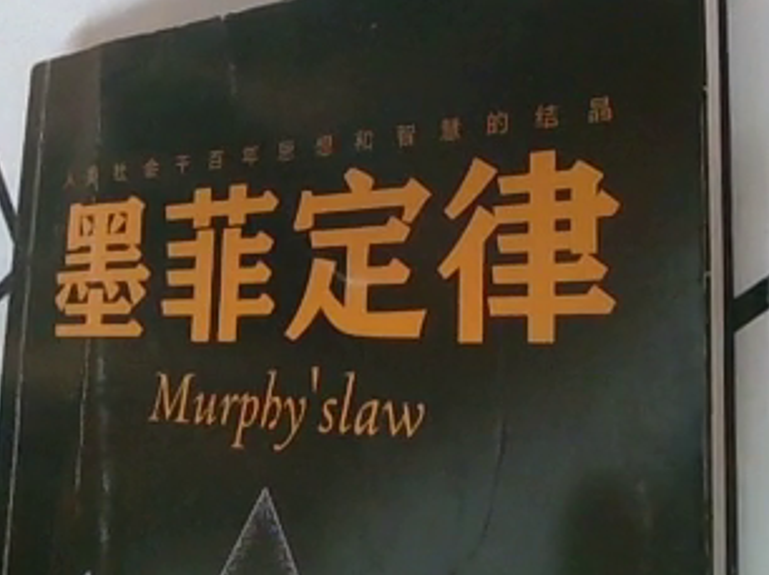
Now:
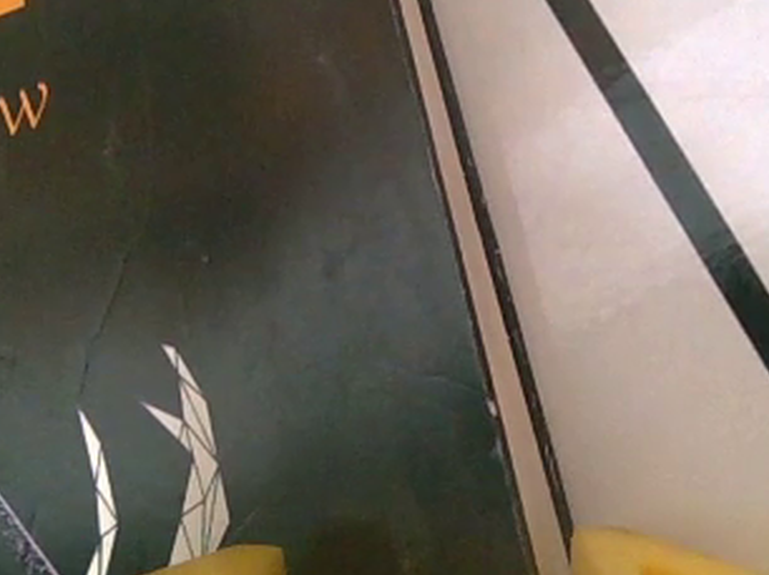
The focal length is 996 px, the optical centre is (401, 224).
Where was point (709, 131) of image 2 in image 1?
out of view
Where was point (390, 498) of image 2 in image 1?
out of view
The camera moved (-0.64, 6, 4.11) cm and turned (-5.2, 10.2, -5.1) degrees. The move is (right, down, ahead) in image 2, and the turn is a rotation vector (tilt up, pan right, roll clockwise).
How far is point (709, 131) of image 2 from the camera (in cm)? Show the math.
In image 1: out of view, so can't triangulate
Estimated depth ≈ 10.1 cm
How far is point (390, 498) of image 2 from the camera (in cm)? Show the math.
In image 1: out of view, so can't triangulate
Estimated depth ≈ 9.1 cm
